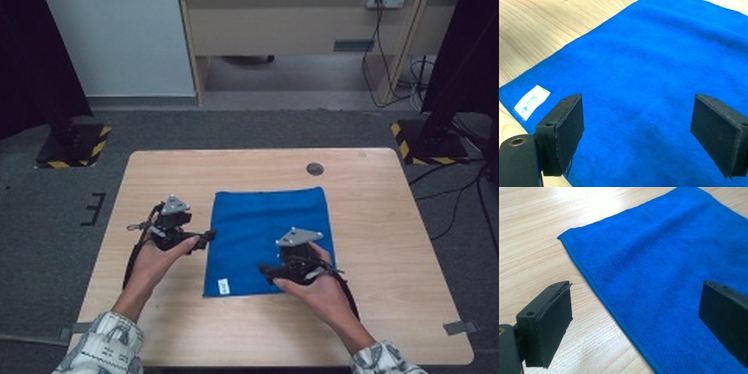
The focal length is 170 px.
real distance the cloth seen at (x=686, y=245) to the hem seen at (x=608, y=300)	14 cm
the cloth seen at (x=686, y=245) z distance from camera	25 cm
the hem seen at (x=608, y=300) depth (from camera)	18 cm
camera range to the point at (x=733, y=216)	31 cm
